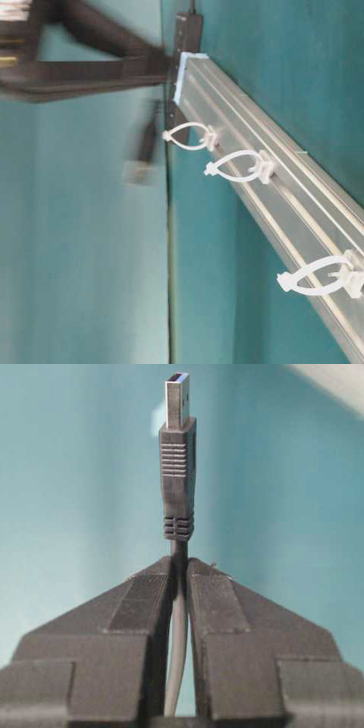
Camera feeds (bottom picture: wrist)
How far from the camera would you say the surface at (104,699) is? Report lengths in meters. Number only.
0.068
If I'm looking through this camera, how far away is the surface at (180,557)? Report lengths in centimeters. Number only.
15.7
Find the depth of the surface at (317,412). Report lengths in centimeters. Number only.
23.9
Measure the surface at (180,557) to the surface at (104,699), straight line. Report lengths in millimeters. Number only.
91
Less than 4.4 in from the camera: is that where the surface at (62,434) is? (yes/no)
No
